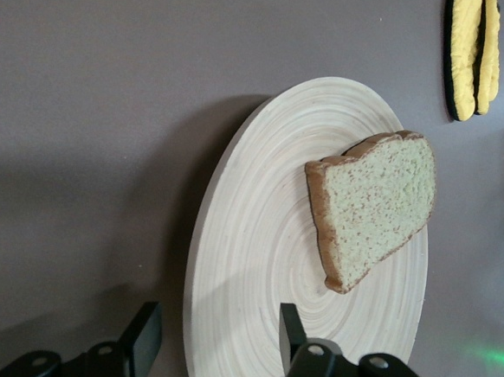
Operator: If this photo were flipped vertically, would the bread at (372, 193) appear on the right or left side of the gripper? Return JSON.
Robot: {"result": "right"}
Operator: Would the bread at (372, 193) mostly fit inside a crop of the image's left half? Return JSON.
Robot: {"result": "no"}
